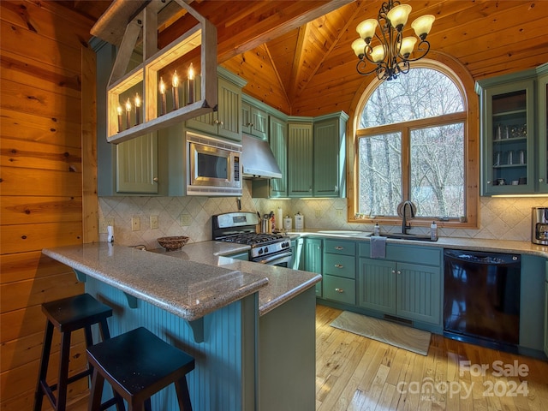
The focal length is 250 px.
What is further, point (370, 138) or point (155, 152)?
point (370, 138)

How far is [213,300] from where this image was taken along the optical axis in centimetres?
74

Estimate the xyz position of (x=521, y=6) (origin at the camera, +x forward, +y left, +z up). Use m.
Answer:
(2.60, -2.62, 2.11)

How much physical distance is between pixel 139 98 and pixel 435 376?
114 inches

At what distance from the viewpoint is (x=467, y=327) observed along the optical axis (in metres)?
2.40

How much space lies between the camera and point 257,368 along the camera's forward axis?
94cm

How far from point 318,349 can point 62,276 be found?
2.21m

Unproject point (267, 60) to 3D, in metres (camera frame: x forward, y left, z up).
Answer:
(3.82, 0.10, 2.26)

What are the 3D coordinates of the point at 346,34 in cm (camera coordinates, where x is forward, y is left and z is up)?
(361, -106, 251)

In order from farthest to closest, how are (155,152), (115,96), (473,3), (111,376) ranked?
(473,3), (155,152), (115,96), (111,376)

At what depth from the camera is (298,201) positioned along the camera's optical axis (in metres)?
4.20

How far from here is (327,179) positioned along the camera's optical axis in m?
3.57

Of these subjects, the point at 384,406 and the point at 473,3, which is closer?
the point at 384,406

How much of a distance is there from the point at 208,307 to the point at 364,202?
3.35 metres

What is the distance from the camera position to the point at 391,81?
3.48 meters

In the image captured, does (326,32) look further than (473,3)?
Yes

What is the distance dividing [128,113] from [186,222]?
1421 mm

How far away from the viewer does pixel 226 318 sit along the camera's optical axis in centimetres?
93

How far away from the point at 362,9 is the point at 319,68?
2.93 feet

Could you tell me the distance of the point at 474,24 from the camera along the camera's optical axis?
284 cm

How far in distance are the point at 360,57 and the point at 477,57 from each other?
1736mm

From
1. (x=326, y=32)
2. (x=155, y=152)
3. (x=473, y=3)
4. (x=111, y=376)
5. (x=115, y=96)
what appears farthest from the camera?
(x=326, y=32)

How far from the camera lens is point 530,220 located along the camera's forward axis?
2.54 m
